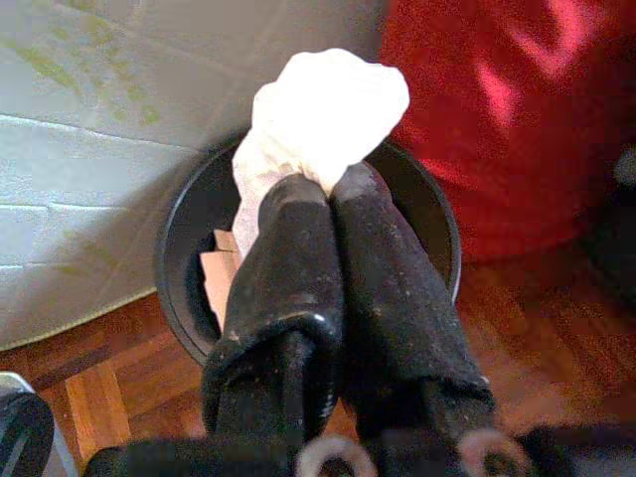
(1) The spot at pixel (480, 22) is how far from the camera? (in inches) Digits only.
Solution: 11.4
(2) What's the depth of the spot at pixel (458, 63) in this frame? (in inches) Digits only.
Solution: 12.7
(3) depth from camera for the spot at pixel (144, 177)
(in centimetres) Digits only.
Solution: 42.5
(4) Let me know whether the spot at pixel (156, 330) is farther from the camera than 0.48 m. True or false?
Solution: true
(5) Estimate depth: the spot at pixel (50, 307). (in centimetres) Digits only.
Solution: 55.3
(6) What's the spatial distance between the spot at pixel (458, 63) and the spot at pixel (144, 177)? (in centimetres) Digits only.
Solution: 32.8
